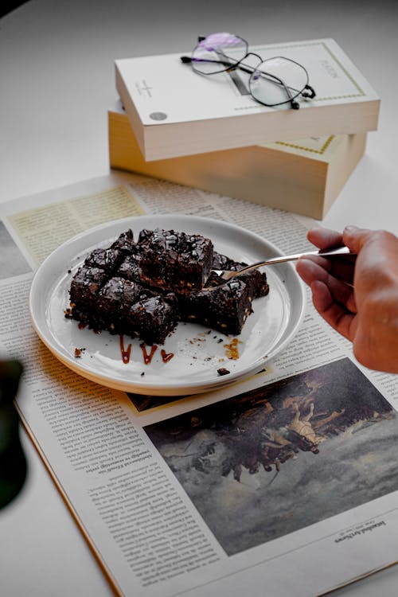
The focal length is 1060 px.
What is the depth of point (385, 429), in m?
0.723
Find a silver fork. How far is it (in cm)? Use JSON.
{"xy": [273, 261], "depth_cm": 76.2}
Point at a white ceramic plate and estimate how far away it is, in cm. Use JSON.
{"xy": [187, 337], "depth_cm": 77.5}
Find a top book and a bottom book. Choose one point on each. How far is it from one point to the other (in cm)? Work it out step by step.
Top book: pixel (232, 108), depth ~ 87.4 cm
Bottom book: pixel (251, 169), depth ~ 91.5 cm
Gap in the image plane ~ 4.8 cm
Depth gap = 91.5 - 87.4 = 4.1 cm
Distance = sqrt(gap in the image plane**2 + depth gap**2) = sqrt(4.8**2 + 4.1**2) = 6.3 cm
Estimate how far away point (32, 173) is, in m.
0.952
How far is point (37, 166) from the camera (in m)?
0.959
